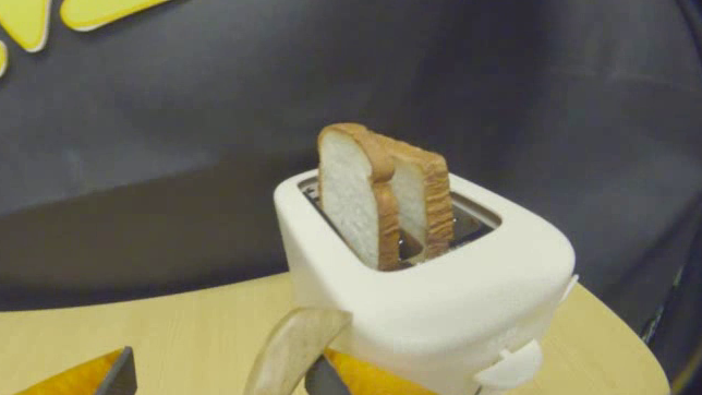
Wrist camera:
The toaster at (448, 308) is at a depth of 5.6 in.
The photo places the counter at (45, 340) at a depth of 11.2 in.
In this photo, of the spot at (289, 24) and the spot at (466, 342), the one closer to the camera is the spot at (466, 342).
